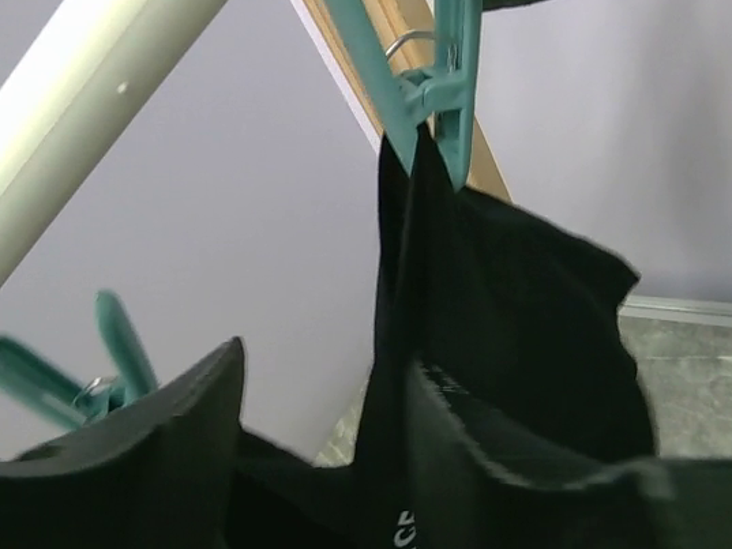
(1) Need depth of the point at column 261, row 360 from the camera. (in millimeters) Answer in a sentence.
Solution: The camera is separated from the point at column 261, row 360 by 618 millimeters.
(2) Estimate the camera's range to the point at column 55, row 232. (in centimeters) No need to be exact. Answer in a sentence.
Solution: The depth of the point at column 55, row 232 is 45 centimeters.
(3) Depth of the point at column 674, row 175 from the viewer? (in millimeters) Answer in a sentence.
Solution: In this image, the depth of the point at column 674, row 175 is roughly 531 millimeters.
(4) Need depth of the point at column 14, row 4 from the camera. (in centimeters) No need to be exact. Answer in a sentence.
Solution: The distance between the lens and the point at column 14, row 4 is 42 centimeters.
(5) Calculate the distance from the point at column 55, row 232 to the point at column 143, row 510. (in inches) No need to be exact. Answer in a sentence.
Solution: The vector from the point at column 55, row 232 to the point at column 143, row 510 has a length of 18 inches.
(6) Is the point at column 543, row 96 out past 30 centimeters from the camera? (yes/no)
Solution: Yes
